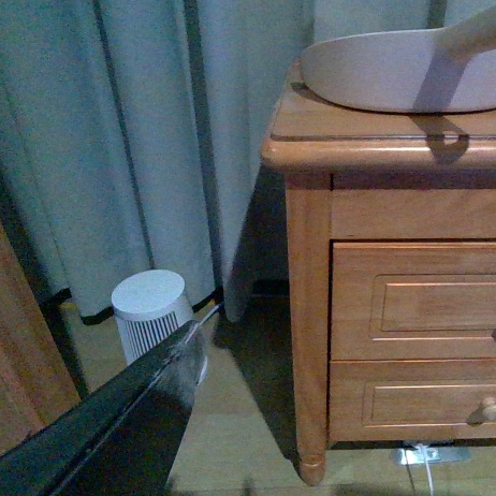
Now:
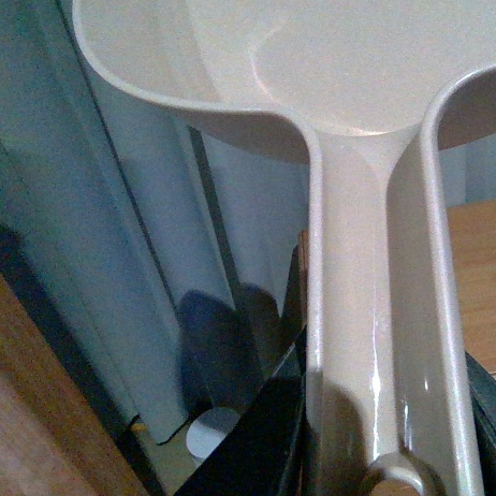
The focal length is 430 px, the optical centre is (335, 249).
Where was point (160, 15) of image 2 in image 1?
out of view
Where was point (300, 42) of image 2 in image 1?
out of view
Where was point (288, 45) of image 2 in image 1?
out of view
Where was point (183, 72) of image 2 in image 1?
out of view
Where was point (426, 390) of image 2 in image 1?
moved
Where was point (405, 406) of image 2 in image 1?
moved
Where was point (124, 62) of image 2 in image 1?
out of view
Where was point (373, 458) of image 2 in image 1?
moved
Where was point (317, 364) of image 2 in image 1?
moved
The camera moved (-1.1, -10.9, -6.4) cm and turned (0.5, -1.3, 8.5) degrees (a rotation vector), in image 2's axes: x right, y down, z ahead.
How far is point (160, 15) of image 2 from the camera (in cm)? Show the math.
Same point in image 1: out of view, so can't triangulate
Depth ~ 18.8 cm
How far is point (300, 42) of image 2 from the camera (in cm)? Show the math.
Same point in image 1: out of view, so can't triangulate
Depth ~ 18.8 cm
